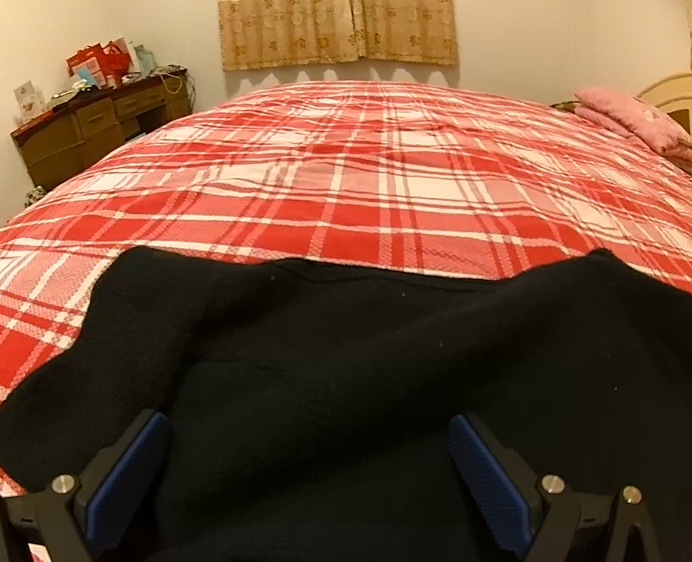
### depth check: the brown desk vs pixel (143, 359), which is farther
The brown desk

